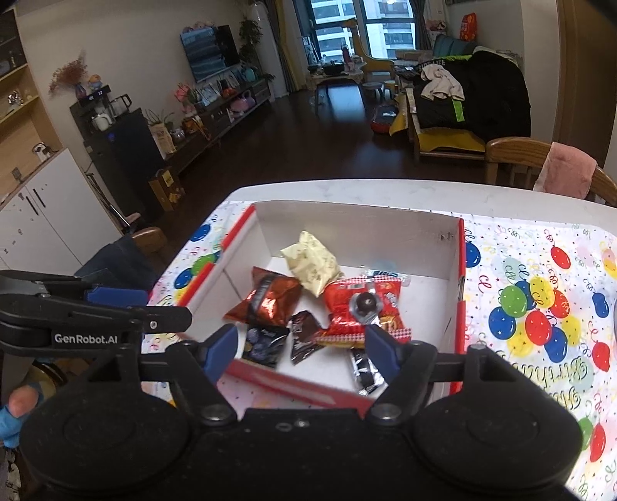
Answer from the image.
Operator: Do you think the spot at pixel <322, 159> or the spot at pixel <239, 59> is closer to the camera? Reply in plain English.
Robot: Should be the spot at pixel <322, 159>.
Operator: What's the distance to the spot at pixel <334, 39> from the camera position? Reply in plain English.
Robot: About 3.60 meters.
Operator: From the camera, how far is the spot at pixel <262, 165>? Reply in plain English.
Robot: Estimated at 2.38 meters.
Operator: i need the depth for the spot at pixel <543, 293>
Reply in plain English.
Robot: The depth is 0.30 meters.
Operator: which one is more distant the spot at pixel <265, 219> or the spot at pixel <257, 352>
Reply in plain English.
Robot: It would be the spot at pixel <265, 219>.
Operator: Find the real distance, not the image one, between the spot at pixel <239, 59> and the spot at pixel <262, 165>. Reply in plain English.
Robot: They're about 2.48 meters apart.
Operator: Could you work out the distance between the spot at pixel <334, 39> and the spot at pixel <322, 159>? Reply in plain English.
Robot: Close to 3.13 meters.
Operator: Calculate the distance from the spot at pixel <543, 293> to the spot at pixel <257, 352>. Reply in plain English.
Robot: About 0.39 meters.
